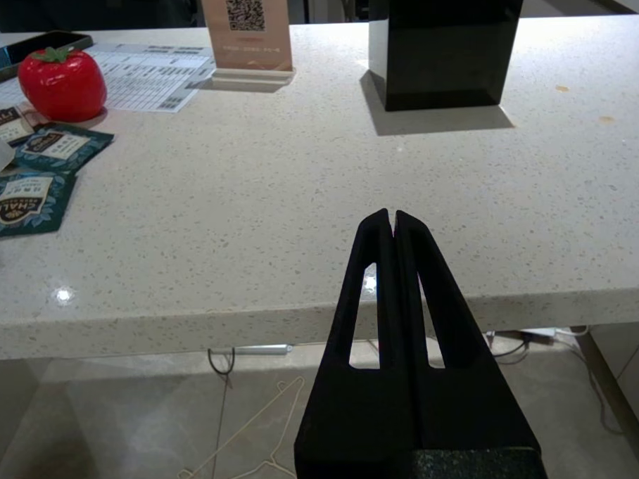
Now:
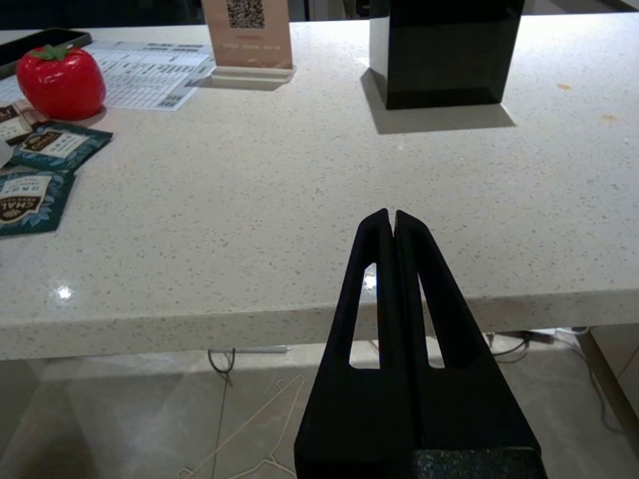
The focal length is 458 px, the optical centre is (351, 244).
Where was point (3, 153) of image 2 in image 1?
[6, 155]
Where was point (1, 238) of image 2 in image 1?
[3, 238]
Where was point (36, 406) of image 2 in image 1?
[36, 407]
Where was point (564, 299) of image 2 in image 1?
[562, 299]
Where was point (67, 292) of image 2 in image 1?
[69, 292]
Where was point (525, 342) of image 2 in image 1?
[525, 343]
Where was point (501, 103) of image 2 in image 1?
[499, 104]
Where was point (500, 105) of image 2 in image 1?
[498, 107]
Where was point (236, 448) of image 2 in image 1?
[236, 449]
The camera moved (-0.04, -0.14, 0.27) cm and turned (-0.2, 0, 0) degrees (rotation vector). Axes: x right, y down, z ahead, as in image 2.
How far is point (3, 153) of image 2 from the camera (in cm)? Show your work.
In image 1: (6, 155)
Lens distortion: small
Corrected for the turn = (6, 155) rotated by (0.2, 0, 0) degrees = (6, 153)
Disparity in x = 6 − 3 = 3 px, too small to triangulate
Depth by eye ≈ 40.6 cm
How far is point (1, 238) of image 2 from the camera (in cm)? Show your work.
In image 1: (3, 238)
Lens distortion: small
Corrected for the turn = (3, 238) rotated by (0.2, 0, 0) degrees = (3, 236)
Disparity in x = 3 − 1 = 2 px, too small to triangulate
Depth by eye ≈ 34.4 cm
